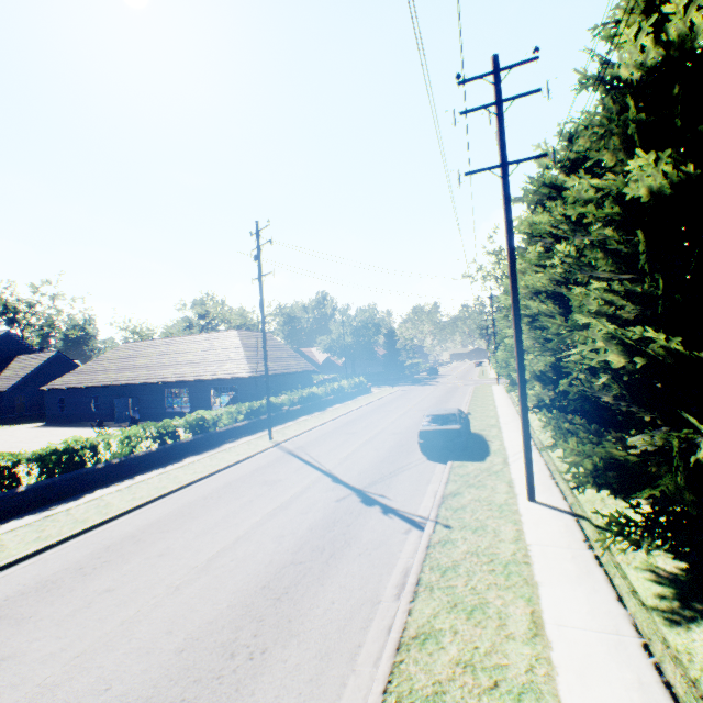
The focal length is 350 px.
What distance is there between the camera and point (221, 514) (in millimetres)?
9945

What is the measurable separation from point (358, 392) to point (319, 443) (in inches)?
886

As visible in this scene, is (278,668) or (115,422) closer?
(278,668)

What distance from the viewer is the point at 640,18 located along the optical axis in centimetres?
626

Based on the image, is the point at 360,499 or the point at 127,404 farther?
the point at 127,404

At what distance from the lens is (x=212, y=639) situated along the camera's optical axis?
17.5 feet

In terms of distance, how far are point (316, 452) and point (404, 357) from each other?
171 feet

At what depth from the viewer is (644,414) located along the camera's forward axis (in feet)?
21.6

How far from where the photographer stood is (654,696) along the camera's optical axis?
12.9 feet

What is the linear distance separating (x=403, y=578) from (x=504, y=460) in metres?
7.67

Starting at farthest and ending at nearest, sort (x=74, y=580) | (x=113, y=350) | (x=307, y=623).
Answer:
(x=113, y=350)
(x=74, y=580)
(x=307, y=623)

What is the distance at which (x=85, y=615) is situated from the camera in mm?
6094

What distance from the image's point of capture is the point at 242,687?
4.53 metres

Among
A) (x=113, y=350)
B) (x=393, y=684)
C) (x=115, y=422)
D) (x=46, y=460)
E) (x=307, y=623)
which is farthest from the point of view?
(x=113, y=350)

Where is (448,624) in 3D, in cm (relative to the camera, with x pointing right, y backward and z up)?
(144, -519, -403)

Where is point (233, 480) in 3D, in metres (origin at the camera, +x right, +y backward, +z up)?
(-4.35, -12.95, -4.75)

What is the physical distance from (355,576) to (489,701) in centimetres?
309

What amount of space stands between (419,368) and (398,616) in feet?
239

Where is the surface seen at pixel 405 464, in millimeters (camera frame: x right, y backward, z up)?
(2085, -13477, -4317)

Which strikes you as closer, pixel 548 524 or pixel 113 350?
pixel 548 524

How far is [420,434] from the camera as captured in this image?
14.2 meters

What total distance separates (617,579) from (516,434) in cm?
1111

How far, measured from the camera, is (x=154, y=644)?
534 centimetres
